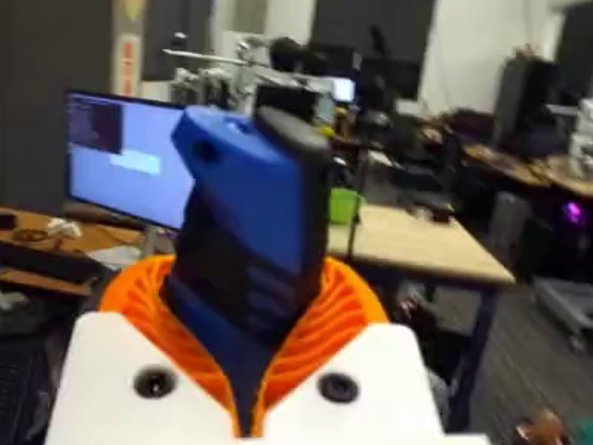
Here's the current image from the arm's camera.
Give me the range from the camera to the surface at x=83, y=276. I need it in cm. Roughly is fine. Along the camera's viewing axis, the surface at x=83, y=276 is 149 centimeters out.
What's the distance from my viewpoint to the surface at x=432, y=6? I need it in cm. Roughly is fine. The camera sees the surface at x=432, y=6 at a depth of 684 centimeters.
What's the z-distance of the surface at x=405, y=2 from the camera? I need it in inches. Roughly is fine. Looking through the camera, the surface at x=405, y=2 is about 269 inches away.
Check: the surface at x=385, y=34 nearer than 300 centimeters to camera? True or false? False.
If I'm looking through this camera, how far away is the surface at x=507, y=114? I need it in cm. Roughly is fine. The surface at x=507, y=114 is at a depth of 591 centimeters.
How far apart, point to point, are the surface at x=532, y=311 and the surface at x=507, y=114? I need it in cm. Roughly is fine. Straight-line distance, the surface at x=532, y=311 to the surface at x=507, y=114: 268 centimeters.
